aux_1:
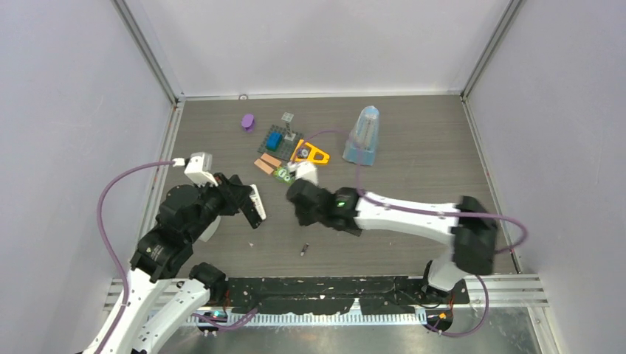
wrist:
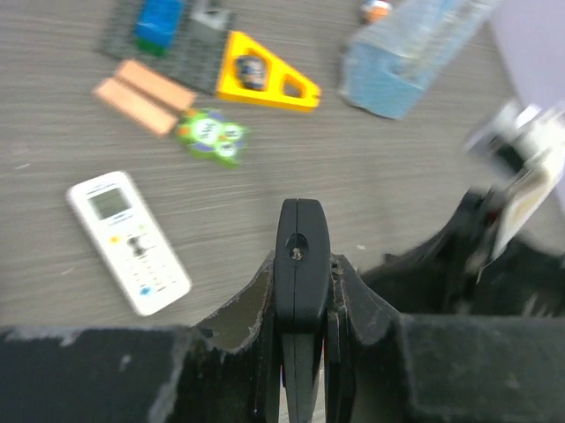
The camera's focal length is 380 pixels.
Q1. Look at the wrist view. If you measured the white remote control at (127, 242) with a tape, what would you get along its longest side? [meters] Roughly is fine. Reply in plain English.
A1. Physically, the white remote control at (127, 242) is about 0.13 m in length.

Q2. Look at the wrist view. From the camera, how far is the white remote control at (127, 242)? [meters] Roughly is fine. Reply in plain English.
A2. The white remote control at (127, 242) lies at roughly 0.33 m from the camera.

